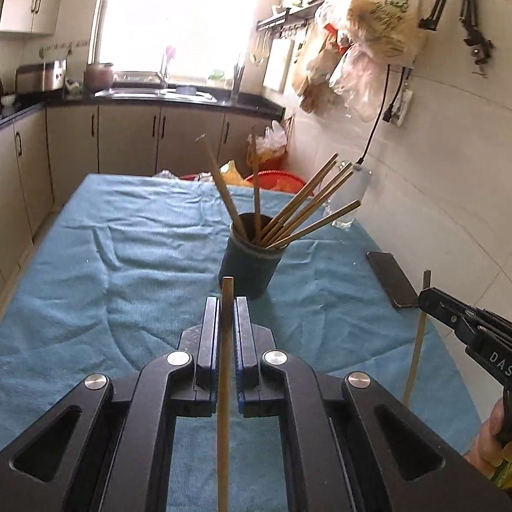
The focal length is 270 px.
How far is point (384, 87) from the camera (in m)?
0.63
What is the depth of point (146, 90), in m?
1.57
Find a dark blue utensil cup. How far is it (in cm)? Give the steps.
Location: (250, 264)
Edges: (226, 246), (275, 270)
Size in pixels = sqrt((275 - 226)^2 + (270 - 246)^2) = 55 px
Actual size: about 7.3 cm
Distance = focal length * actual size / size in pixels = 270 * 7.3 / 55 = 35.8 cm
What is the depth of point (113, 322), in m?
0.30
